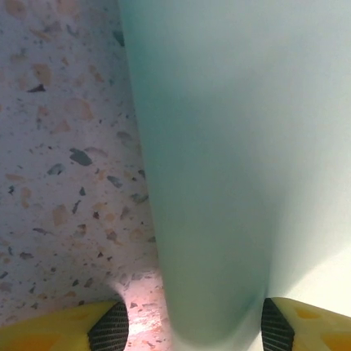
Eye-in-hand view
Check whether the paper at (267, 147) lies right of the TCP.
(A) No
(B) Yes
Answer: B
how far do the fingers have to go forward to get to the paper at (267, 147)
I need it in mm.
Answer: 12 millimetres
